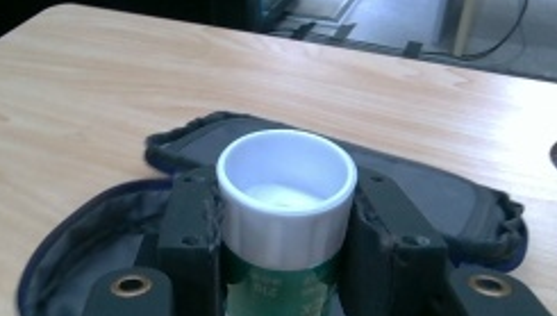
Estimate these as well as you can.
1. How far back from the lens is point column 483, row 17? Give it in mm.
Roughly 1732 millimeters.
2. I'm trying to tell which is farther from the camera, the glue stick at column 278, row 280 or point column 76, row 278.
Point column 76, row 278, I'd say.
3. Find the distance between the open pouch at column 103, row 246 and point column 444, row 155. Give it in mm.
230 millimeters
